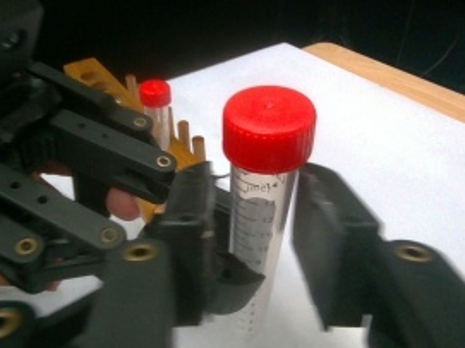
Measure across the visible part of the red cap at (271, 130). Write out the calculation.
Actual size ~ 1.8 cm
Edge pixels: (223, 130), (313, 130)
Size in the image = 313 - 223 = 90 px
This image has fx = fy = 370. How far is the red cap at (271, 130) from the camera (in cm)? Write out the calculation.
Depth = focal length * actual size / size in the image = 370 * 1.8 / 90 = 7.4 cm
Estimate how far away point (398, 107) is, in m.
0.454
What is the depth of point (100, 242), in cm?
11.1
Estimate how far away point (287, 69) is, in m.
0.553
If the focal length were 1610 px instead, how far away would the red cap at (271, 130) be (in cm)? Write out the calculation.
Depth = focal length * actual size / size in the image = 1610 * 1.8 / 90 = 32.2 cm
